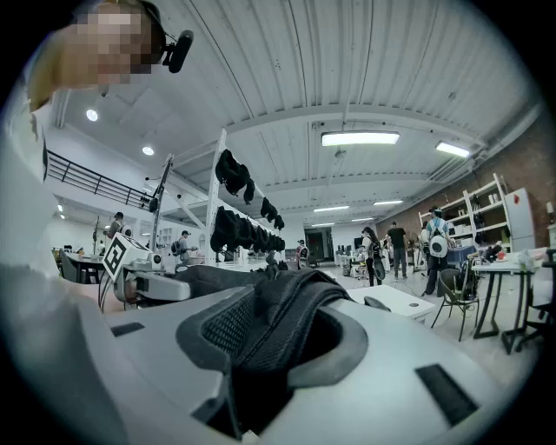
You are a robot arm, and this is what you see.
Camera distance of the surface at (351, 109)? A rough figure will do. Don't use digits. One hundred nineteen centimetres
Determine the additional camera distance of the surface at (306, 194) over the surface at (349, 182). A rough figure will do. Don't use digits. One hundred two centimetres
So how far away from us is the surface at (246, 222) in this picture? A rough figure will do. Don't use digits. Eighty-seven centimetres
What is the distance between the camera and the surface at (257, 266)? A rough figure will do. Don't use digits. One hundred twenty-three centimetres
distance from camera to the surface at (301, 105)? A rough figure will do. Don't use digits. One hundred thirty-four centimetres
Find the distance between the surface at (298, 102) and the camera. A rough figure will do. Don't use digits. One hundred twenty-nine centimetres
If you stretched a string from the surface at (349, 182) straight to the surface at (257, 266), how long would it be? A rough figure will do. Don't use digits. Three hundred three centimetres
